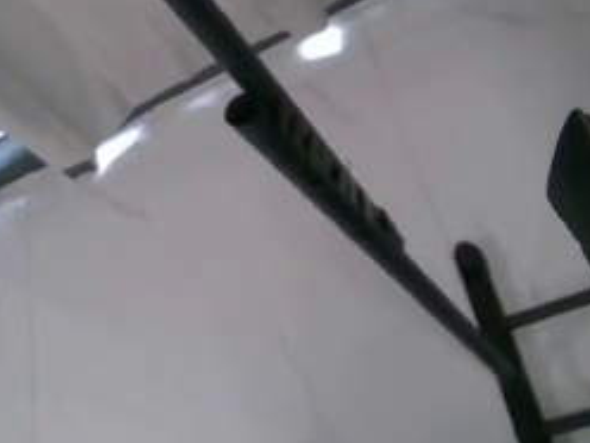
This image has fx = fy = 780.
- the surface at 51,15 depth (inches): 52.9
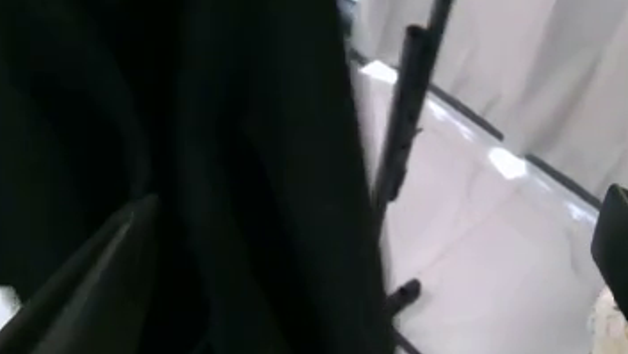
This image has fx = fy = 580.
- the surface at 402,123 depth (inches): 29.5
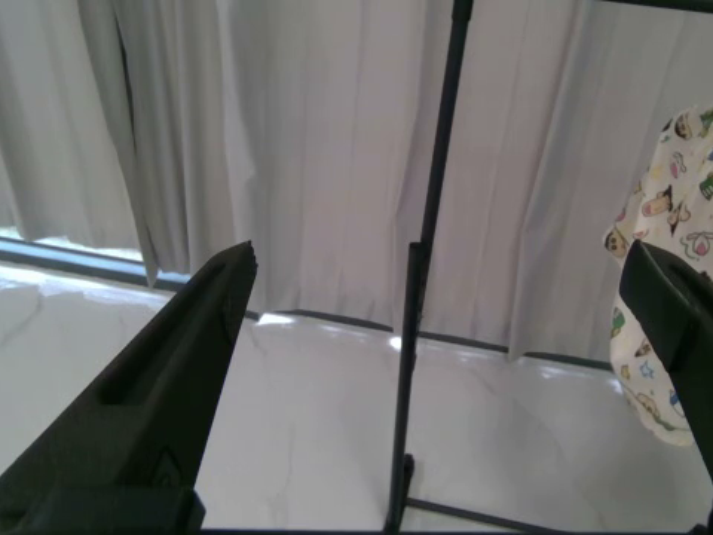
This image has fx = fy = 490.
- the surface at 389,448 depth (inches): 52.5
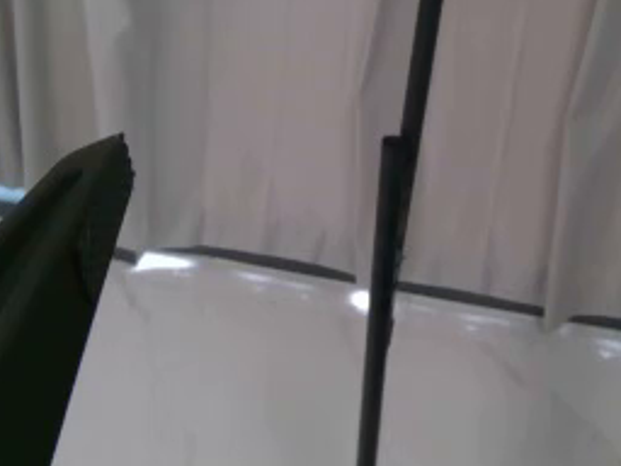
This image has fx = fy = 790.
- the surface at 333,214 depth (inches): 67.7
